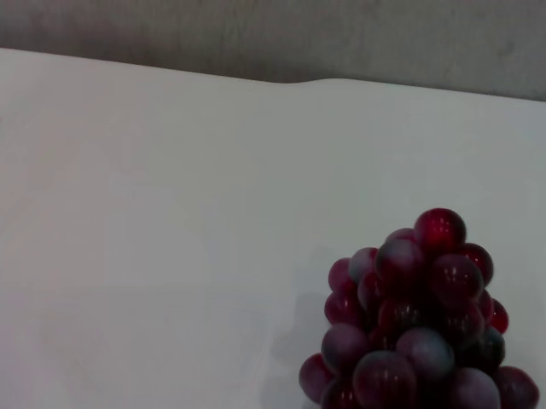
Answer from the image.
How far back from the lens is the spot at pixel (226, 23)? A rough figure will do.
467 millimetres.
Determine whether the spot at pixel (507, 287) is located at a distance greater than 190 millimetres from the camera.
Yes.
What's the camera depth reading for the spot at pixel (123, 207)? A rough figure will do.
334 millimetres.
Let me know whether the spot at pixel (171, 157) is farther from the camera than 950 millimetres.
No.
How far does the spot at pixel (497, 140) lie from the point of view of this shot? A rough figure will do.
409 millimetres.
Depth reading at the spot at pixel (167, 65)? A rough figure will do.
505 millimetres.
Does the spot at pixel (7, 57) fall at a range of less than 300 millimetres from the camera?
No.
